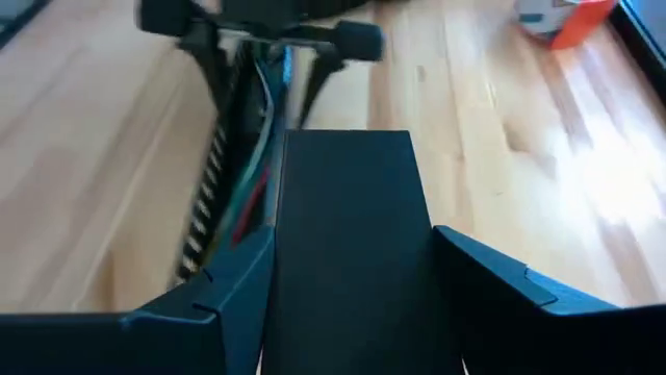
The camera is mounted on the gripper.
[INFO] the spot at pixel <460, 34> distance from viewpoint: 41 centimetres
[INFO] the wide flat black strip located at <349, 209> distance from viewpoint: 10 centimetres
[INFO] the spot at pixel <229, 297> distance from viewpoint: 6 centimetres
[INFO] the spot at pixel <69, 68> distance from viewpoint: 34 centimetres
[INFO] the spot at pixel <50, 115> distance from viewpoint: 31 centimetres
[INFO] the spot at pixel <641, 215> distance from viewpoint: 29 centimetres
